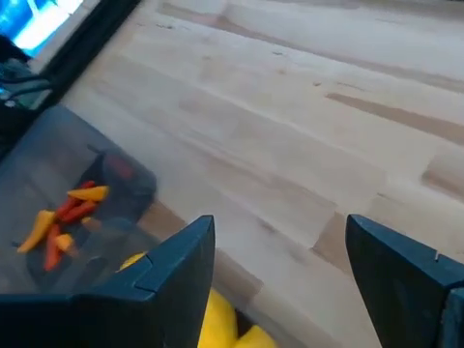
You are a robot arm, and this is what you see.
Estimate how far the small red pepper seen at (87,207) sits to the left or right of the gripper tips.
a. left by 0.21 m b. right by 0.21 m

a

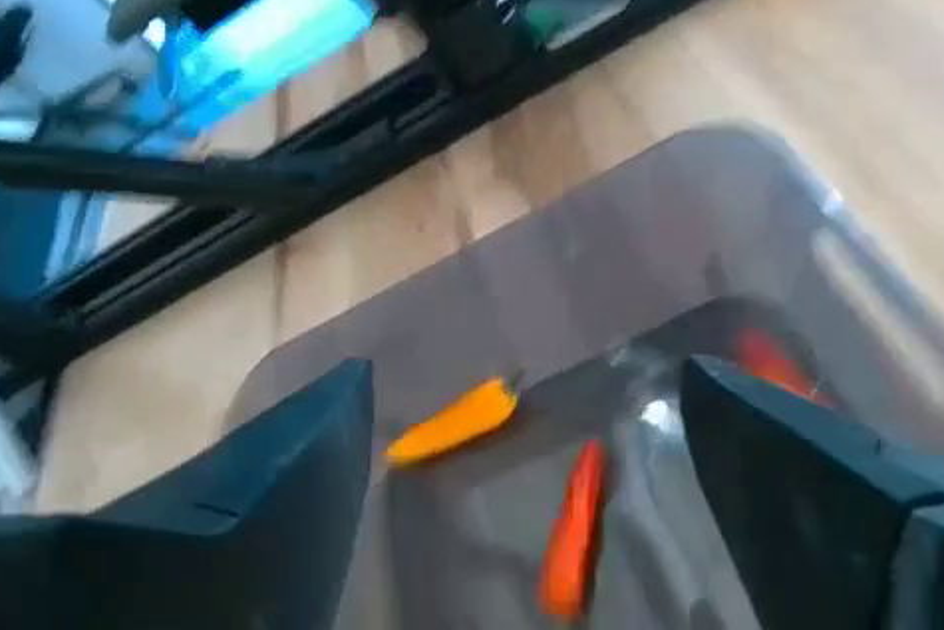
Estimate how far the red-orange pepper seen at (567,563) sits to the left or right of the gripper tips. Answer in m.

Right by 0.02 m.

